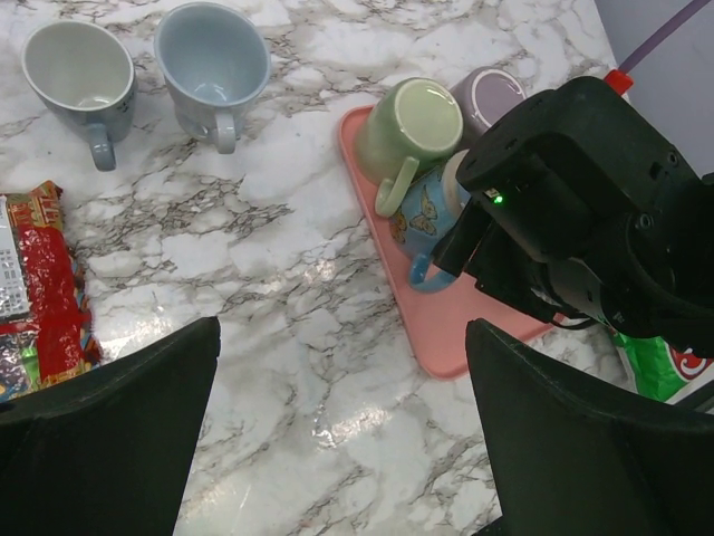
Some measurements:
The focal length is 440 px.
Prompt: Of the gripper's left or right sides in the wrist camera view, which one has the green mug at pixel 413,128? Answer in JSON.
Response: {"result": "right"}

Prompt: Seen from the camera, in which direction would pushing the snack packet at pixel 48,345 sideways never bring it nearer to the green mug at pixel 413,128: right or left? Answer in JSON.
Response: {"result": "left"}

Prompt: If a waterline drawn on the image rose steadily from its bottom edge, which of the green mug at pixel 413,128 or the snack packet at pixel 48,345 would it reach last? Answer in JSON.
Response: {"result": "the green mug"}

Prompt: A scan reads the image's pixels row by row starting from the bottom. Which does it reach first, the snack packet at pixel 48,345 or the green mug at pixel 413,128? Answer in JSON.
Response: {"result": "the snack packet"}

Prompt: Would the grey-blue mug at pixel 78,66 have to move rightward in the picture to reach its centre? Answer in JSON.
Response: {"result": "yes"}

